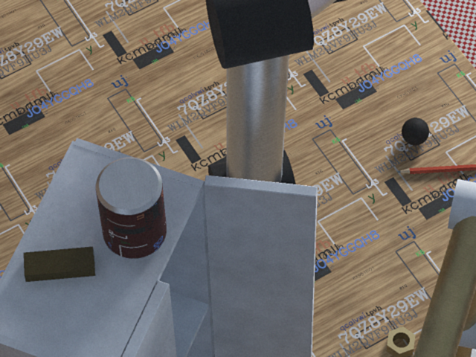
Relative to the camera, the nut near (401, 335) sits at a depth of two hundred eighty-five centimetres.
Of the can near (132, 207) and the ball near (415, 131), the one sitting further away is the ball.
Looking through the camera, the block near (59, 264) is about two hundred twenty-three centimetres away.
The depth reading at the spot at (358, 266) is two hundred ninety-three centimetres.
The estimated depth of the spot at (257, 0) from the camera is two hundred thirty-three centimetres.
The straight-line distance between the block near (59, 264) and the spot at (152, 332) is thirteen centimetres.
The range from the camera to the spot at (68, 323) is two hundred twenty-one centimetres.
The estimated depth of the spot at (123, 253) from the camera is two hundred twenty-four centimetres.
